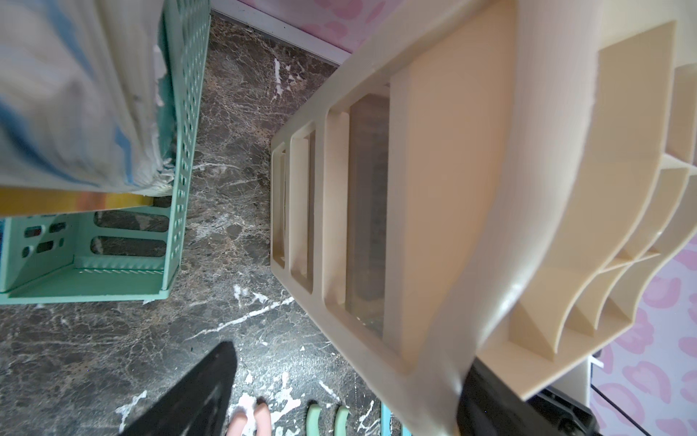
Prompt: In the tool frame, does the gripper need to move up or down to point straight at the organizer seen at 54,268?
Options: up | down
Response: down

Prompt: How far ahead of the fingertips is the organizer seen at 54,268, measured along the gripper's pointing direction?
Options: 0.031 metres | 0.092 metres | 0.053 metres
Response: 0.092 metres

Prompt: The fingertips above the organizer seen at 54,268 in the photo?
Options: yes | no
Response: no

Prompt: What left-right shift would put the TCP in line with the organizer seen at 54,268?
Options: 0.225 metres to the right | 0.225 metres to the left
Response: 0.225 metres to the left

